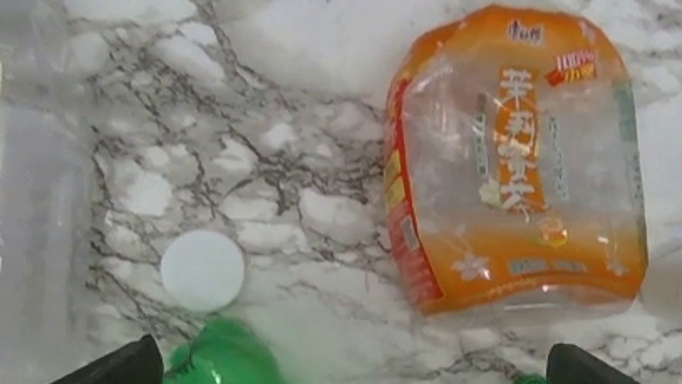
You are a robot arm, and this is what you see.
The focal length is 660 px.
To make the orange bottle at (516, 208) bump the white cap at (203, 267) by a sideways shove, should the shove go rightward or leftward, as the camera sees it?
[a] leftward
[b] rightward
[a] leftward
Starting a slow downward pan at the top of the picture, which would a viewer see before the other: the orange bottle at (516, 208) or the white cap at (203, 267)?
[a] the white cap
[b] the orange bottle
[b] the orange bottle
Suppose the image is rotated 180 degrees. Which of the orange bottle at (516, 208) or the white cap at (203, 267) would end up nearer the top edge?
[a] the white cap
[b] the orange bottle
[a] the white cap
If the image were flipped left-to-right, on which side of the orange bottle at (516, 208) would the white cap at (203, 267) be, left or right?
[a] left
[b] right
[b] right
